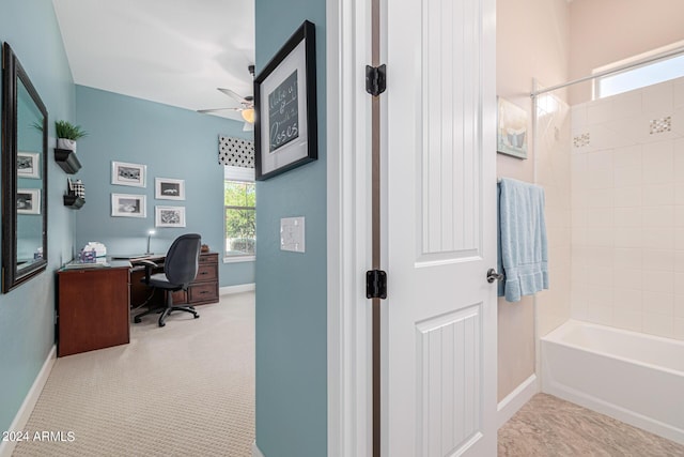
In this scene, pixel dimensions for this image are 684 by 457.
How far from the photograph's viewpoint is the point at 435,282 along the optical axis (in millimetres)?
1101

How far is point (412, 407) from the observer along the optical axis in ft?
3.37

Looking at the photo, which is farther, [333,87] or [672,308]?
[672,308]

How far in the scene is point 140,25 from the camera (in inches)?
111

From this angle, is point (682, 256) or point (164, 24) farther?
point (164, 24)

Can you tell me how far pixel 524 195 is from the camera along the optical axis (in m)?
1.81

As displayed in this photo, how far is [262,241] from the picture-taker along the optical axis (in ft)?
4.72

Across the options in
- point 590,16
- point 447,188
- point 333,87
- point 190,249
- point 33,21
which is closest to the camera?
point 333,87

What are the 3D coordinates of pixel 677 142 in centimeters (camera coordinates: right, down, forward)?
(226, -58, 214)

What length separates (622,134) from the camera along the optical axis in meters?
2.38

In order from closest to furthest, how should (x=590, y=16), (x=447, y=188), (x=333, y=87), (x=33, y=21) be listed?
1. (x=333, y=87)
2. (x=447, y=188)
3. (x=33, y=21)
4. (x=590, y=16)

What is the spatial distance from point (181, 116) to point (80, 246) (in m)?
2.22

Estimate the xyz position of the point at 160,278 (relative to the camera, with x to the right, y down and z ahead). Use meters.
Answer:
(-2.15, 0.59, 3.77)

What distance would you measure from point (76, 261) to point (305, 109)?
364cm

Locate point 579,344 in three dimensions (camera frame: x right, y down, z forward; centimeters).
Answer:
(186, 90, 248)

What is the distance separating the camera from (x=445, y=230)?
114cm

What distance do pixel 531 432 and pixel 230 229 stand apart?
184 inches

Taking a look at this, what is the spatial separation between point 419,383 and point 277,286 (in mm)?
642

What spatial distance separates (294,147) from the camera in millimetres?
1130

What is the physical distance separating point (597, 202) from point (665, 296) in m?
0.78

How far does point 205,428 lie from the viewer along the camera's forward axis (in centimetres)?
178

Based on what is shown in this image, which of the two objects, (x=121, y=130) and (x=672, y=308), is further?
(x=121, y=130)

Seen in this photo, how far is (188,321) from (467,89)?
12.4ft
